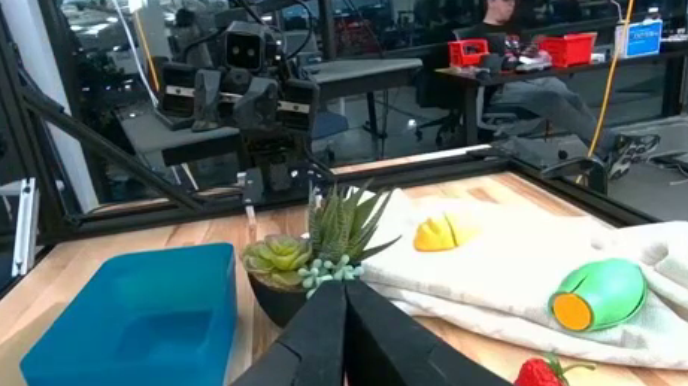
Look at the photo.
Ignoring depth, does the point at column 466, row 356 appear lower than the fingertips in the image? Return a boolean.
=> True.
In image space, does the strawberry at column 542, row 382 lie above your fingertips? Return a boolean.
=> False.
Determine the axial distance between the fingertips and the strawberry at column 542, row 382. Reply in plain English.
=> Ignoring sideways offset, the strawberry at column 542, row 382 is ahead of the fingertips along the gripper's pointing direction by 0.154 meters.
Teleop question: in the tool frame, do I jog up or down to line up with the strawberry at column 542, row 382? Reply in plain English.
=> In the gripper's frame, pointing straight at the strawberry at column 542, row 382 requires the gripper to move down.
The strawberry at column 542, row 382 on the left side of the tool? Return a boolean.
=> false
